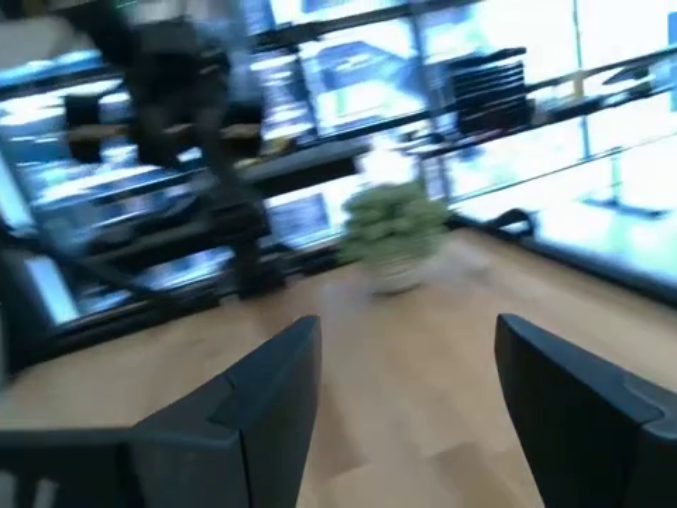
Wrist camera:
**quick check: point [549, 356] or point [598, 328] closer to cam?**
point [549, 356]

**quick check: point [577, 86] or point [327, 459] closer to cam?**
point [327, 459]

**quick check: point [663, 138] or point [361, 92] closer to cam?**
point [361, 92]

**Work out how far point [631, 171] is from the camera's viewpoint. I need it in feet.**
10.8

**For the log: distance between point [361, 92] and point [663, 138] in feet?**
8.8

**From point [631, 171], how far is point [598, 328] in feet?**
11.6

